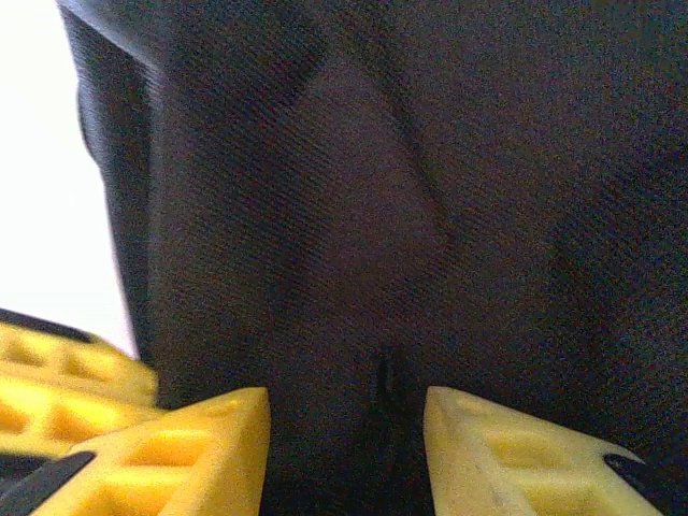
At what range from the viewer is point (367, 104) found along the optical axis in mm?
80

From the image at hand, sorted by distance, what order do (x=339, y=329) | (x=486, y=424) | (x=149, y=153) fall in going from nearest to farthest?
(x=486, y=424), (x=339, y=329), (x=149, y=153)

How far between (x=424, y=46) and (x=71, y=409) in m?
0.095

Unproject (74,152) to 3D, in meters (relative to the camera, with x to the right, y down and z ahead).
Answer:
(-0.125, -0.050, 0.196)

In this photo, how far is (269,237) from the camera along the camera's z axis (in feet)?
0.291

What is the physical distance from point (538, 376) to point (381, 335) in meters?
0.034

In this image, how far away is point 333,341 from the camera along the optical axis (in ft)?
0.313

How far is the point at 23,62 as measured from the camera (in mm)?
202

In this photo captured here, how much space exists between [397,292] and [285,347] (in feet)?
0.093

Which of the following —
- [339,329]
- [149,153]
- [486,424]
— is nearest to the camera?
[486,424]

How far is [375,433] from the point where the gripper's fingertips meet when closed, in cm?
1.1

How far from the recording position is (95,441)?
0.068 meters

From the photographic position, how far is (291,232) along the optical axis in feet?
0.291

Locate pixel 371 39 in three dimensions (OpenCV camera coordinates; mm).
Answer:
(5, -40, 76)

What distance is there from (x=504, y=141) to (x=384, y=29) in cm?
3.0

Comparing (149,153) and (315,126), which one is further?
(149,153)

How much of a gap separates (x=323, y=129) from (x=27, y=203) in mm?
197

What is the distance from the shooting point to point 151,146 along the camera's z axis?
0.125 metres

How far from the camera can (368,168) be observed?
0.274ft

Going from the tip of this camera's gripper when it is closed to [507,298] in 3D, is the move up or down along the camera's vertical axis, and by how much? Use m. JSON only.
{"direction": "up", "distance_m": 0.025}

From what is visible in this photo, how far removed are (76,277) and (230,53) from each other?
0.551 feet

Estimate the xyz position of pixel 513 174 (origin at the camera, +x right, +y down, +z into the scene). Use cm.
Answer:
(3.2, -1.6, 7.9)

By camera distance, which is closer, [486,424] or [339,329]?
[486,424]

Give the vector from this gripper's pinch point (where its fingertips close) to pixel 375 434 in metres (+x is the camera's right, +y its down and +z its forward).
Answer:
(0.007, 0.008, 0.005)

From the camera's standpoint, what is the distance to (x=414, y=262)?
0.087 meters

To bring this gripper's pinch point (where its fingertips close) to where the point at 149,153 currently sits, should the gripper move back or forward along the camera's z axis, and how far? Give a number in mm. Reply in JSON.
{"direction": "forward", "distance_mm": 31}
